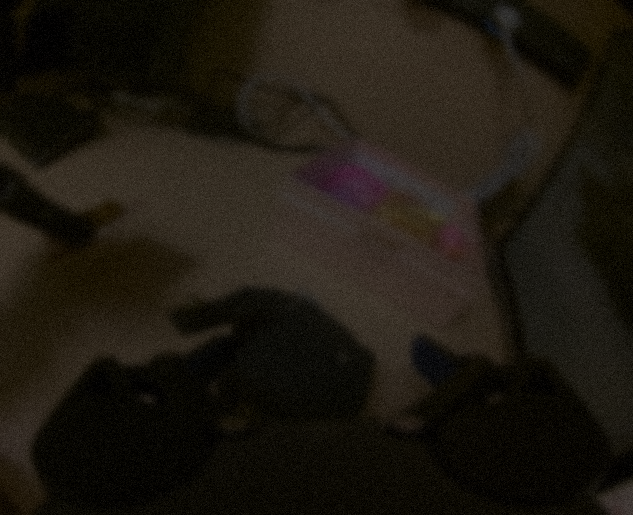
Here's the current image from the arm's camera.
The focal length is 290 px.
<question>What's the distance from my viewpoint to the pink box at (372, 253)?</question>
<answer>Maybe 24.9 cm.</answer>
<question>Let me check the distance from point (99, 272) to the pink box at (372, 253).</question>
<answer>I'd say 23.2 cm.</answer>
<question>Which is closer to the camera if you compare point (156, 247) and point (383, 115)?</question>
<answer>Point (156, 247) is closer to the camera.</answer>
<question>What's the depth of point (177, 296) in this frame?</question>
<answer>21.2 cm.</answer>
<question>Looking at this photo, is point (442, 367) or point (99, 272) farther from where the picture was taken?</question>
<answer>I think point (99, 272).</answer>
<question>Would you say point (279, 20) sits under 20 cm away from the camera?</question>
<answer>no</answer>
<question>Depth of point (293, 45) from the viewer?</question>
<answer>Roughly 36.5 cm.</answer>
